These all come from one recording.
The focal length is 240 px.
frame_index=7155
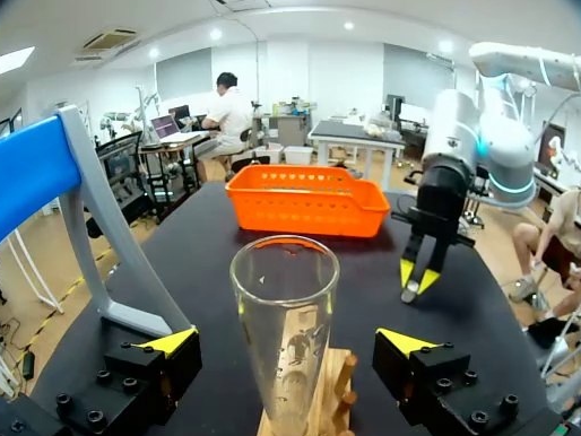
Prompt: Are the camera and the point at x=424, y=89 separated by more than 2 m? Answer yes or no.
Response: yes

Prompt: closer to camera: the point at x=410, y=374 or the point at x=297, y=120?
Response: the point at x=410, y=374

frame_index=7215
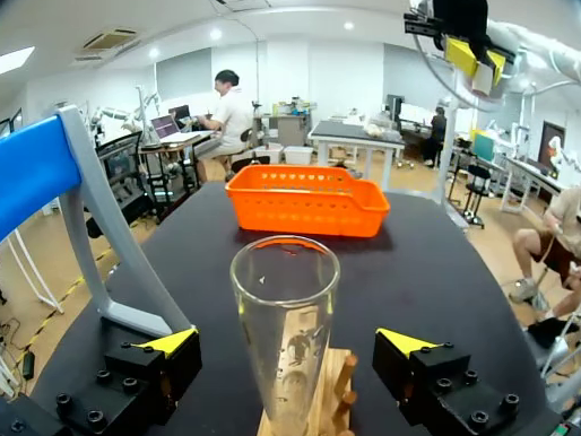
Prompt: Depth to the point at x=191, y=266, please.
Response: ~0.36 m

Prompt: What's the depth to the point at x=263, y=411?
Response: ~0.17 m

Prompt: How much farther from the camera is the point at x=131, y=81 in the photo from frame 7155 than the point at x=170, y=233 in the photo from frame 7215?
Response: 3.60 m

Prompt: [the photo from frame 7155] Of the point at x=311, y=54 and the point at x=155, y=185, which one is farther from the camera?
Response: the point at x=311, y=54

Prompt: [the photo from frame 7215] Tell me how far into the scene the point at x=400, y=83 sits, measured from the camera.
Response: ~4.19 m

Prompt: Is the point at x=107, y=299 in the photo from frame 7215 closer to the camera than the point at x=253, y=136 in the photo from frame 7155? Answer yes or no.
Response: yes

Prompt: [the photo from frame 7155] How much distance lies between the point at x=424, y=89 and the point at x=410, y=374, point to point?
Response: ~5.81 m

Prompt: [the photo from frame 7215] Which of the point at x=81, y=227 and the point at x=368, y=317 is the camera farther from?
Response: the point at x=368, y=317

